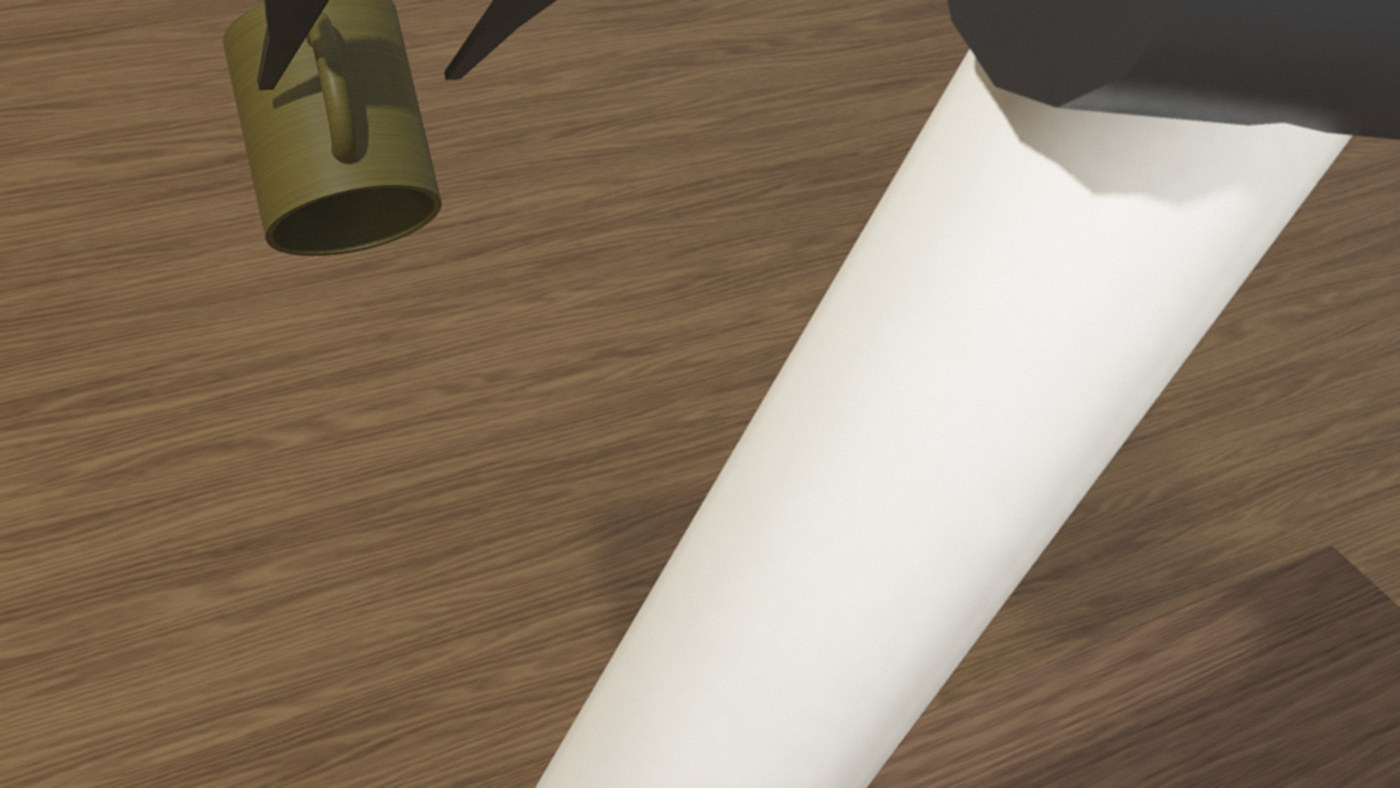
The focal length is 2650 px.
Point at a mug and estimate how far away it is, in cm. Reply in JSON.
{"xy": [335, 132], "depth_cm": 104.8}
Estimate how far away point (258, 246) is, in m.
2.660
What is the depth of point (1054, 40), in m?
0.528
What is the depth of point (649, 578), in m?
2.462
